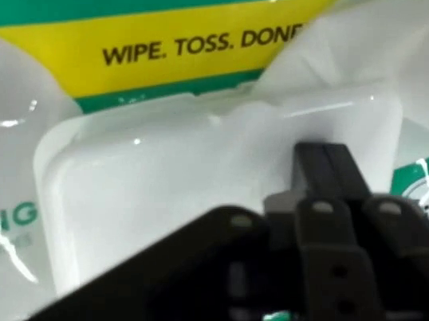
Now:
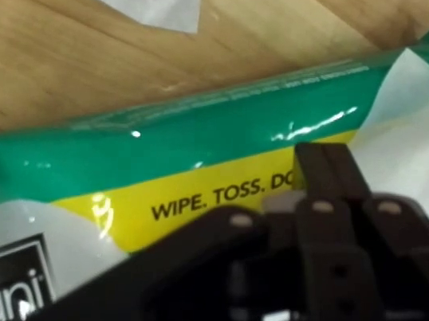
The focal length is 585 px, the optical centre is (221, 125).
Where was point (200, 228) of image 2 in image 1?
on the gripper
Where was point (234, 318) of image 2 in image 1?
on the gripper
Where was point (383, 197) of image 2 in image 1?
on the gripper
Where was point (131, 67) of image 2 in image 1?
out of view
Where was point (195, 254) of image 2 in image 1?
on the gripper
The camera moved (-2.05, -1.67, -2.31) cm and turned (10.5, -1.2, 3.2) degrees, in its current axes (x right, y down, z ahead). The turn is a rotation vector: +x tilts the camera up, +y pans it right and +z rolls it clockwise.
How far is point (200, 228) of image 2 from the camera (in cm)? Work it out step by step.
In image 1: it moves with the camera, so can't triangulate
Depth by eye ≈ 11.7 cm
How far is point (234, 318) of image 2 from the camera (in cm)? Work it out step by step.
In image 1: it moves with the camera, so can't triangulate
Depth by eye ≈ 12.4 cm
